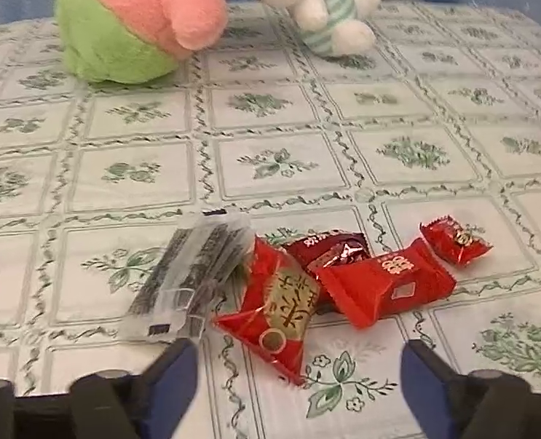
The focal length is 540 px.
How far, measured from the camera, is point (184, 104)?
17.32 inches

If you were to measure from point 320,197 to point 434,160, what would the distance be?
98 mm

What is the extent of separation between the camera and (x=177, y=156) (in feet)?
1.24

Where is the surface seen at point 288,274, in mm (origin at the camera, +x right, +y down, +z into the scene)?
(8, 26, 256)

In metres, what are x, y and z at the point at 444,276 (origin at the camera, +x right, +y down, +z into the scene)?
(0.090, 0.030, 0.272)

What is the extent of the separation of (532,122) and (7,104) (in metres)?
0.47

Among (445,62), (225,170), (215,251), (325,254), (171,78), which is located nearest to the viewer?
(215,251)

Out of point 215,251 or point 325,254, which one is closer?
point 215,251

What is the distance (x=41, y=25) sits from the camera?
598mm

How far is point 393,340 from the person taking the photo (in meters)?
0.27

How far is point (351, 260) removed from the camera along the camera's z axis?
293 mm

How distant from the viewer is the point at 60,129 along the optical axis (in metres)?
0.41

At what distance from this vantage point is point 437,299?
277 mm

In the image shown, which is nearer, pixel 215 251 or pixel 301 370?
pixel 301 370

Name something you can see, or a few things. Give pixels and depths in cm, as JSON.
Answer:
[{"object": "red snack packet", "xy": [274, 311], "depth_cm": 24.2}, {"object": "dark red foil packet", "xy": [328, 249], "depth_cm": 29.9}]

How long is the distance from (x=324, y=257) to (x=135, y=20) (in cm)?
24.9

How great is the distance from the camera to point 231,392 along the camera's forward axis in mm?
243

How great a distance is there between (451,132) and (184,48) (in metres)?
0.23
